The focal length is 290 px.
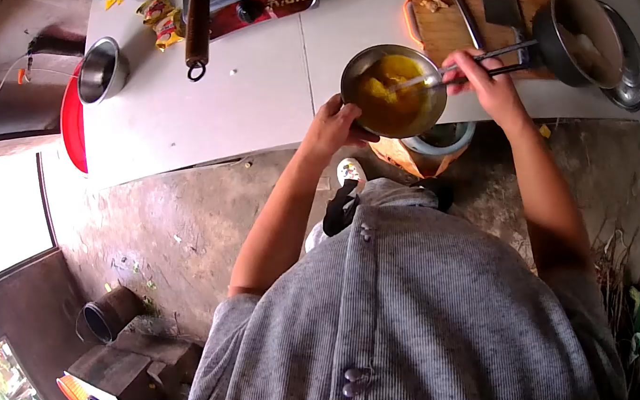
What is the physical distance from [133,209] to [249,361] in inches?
69.62

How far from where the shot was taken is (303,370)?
0.578ft

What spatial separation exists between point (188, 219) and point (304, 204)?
4.471ft

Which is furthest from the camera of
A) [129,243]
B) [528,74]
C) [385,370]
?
[129,243]

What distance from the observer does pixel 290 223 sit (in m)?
0.359

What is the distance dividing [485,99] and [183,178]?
59.28 inches

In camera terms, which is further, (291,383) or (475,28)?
(475,28)

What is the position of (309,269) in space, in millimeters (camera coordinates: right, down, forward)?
(-9, 60, 249)

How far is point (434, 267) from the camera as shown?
0.215m

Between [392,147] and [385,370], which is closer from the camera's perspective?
[385,370]

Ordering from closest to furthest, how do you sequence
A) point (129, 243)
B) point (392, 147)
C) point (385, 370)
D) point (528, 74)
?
point (385, 370), point (528, 74), point (392, 147), point (129, 243)

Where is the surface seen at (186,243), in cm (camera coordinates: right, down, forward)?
(-77.7, 24.8, 154.9)

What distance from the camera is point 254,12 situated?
486 mm

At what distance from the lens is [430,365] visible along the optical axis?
156 millimetres

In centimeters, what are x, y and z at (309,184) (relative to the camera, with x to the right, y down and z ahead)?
(-1.3, -1.9, 37.2)

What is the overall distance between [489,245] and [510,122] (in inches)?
6.71

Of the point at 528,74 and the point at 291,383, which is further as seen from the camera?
the point at 528,74

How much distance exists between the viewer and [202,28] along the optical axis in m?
0.311

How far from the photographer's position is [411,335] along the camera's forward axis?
6.97 inches

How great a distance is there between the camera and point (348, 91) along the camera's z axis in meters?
0.400

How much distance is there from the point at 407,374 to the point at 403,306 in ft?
0.174

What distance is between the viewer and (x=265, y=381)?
6.89 inches

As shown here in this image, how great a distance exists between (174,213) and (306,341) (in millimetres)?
1575
